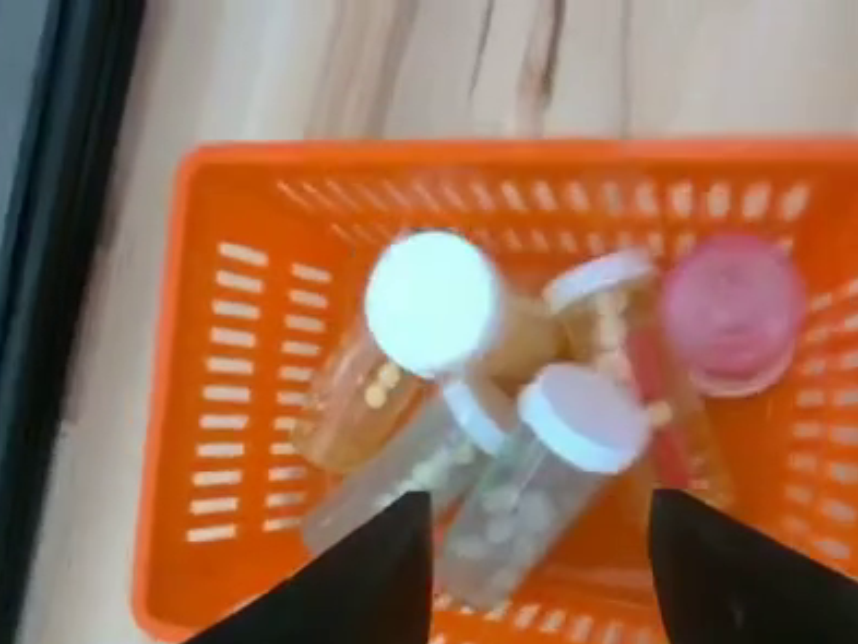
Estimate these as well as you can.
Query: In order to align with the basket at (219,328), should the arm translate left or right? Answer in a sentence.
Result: For alignment with the basket at (219,328), the direction of travel is left.
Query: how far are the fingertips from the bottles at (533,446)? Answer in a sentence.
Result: Measured at the fingertips, my distance to the bottles at (533,446) is 3.0 centimetres.
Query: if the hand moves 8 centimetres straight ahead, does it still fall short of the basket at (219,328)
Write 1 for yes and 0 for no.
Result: 0
